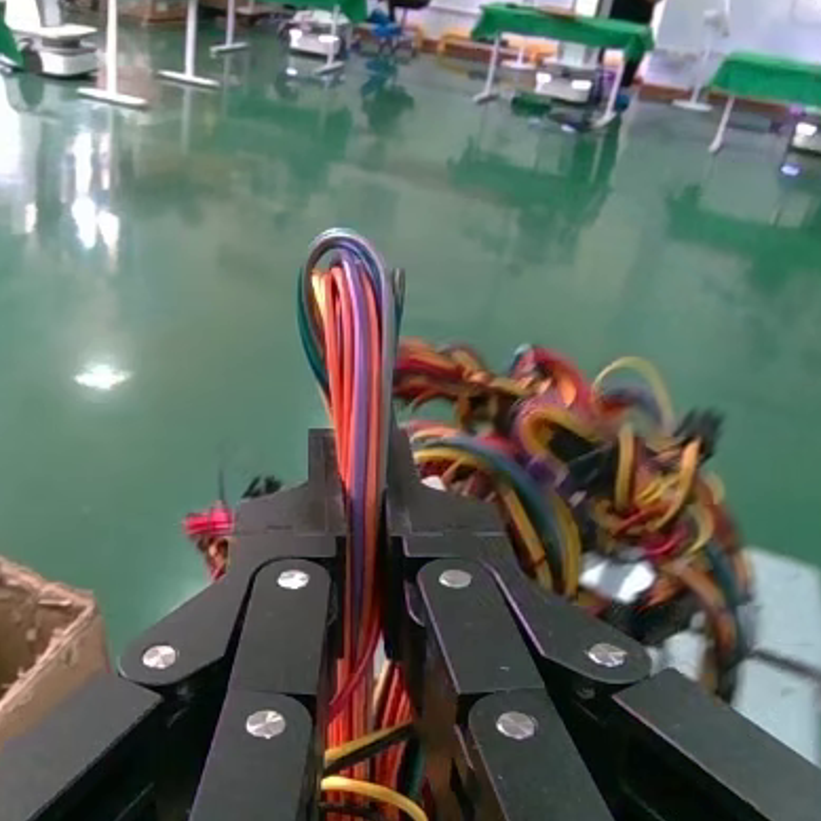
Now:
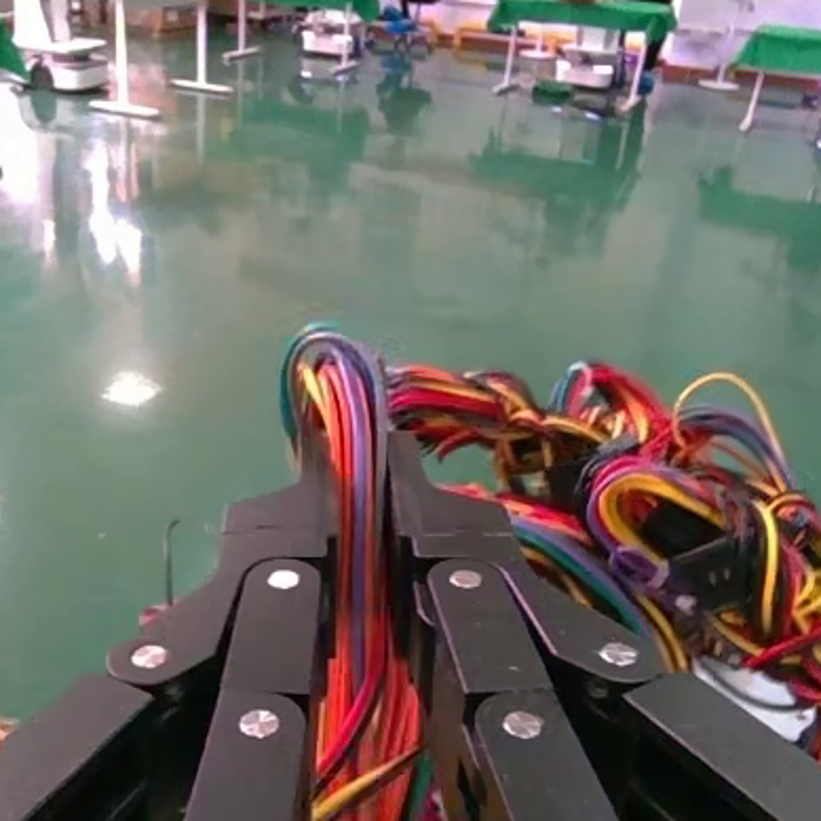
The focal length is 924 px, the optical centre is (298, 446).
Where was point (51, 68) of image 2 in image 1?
[40, 52]
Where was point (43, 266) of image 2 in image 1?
[25, 248]
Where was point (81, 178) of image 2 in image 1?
[65, 162]
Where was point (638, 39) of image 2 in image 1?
[616, 56]
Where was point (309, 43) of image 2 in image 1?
[296, 41]
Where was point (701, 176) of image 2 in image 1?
[671, 193]
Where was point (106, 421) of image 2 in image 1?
[84, 399]
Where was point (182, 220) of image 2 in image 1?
[163, 209]
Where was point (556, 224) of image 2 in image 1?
[529, 233]
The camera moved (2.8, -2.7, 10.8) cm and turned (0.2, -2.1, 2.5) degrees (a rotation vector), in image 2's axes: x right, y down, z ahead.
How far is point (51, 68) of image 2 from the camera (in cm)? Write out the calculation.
Same point in image 1: (40, 52)
Lens distortion: small
Without the rotation = (40, 52) rotated by (-0.2, 2.1, -2.5) degrees = (60, 70)
Disparity in x = 60 − 51 = 9 px, too small to triangulate
Depth by eye ≈ 537.1 cm
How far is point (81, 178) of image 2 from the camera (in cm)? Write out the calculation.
Same point in image 1: (65, 162)
Lens distortion: small
Without the rotation = (65, 162) rotated by (-0.2, 2.1, -2.5) degrees = (89, 178)
Disparity in x = 89 − 81 = 8 px, too small to triangulate
Depth by eye ≈ 409.6 cm
